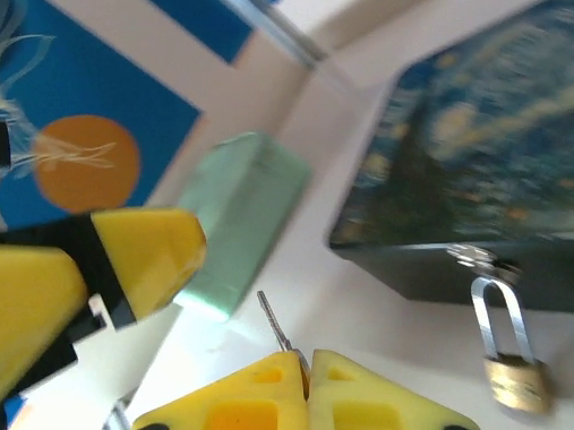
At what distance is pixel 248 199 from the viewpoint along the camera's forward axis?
22.69 inches

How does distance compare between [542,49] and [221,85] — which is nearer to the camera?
[542,49]

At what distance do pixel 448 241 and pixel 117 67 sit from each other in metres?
0.690

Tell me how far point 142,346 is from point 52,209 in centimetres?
26.5

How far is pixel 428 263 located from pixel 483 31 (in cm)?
17.2

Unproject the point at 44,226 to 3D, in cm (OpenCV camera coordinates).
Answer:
(-11.6, 0.6, 21.4)

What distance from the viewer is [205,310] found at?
57.9 cm

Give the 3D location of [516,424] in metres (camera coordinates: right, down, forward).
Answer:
(0.124, 0.113, 0.234)

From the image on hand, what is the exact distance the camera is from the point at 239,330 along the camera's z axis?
1.765 feet

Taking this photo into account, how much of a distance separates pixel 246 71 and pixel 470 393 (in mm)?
741

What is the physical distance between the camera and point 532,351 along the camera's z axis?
24.9cm

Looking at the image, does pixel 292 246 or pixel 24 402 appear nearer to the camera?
pixel 292 246

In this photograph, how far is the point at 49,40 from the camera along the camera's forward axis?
700 millimetres

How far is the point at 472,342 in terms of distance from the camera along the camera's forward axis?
0.282 m

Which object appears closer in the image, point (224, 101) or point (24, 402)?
point (24, 402)

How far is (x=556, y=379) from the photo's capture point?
0.756ft

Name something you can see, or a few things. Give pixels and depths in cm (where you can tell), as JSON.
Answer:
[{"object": "key", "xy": [275, 325]}, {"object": "padlock", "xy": [512, 377], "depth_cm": 22.8}]

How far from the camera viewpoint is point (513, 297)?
222 millimetres
